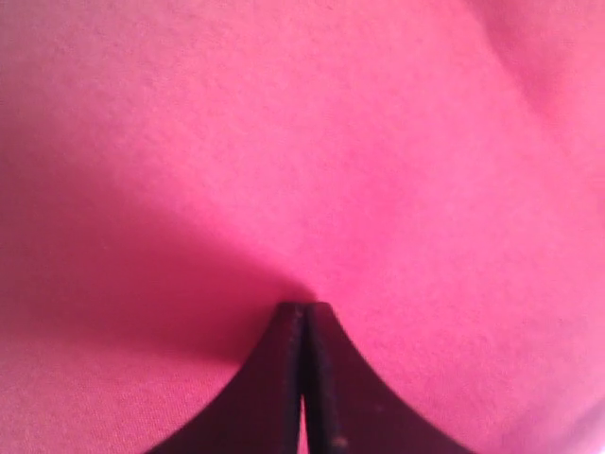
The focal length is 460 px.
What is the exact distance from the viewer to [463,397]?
0.141 meters

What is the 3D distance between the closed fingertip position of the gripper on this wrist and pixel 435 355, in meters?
0.040

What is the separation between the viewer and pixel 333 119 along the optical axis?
0.106 metres

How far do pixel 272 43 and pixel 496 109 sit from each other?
0.191 feet

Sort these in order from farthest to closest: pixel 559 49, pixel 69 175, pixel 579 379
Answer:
pixel 579 379 > pixel 559 49 > pixel 69 175

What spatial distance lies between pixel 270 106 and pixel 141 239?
1.59 inches

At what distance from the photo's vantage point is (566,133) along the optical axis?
0.405 feet

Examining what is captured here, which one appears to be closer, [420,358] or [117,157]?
[117,157]

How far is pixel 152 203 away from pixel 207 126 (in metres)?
0.020

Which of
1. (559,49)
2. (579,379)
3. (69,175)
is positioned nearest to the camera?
(69,175)

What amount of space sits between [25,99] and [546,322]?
14.6 centimetres

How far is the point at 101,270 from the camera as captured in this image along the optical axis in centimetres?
10.1

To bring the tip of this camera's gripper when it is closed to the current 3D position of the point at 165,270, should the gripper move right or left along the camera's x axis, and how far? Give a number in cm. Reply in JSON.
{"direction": "left", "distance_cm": 3.2}

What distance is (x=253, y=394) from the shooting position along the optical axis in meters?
0.076

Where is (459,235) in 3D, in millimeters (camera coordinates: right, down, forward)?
(42, 7, 124)

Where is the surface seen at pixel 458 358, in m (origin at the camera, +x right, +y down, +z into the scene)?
(0.046, 0.044, 0.136)

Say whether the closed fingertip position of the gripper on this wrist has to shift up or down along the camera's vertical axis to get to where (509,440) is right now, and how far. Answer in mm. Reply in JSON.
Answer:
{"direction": "down", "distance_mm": 41}

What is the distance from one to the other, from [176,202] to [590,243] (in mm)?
117

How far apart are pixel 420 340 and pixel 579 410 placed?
0.071 metres

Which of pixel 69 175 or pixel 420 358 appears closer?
pixel 69 175

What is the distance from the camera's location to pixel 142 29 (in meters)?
0.090

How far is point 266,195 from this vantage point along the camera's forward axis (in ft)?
0.350

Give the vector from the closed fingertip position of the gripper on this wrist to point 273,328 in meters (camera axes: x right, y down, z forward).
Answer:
(-0.007, -0.008, -0.020)

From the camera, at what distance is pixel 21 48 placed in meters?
0.086

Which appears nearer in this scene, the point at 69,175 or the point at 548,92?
the point at 69,175

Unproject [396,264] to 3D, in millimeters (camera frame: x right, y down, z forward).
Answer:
(25, 15, 121)

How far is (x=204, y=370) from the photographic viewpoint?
114mm
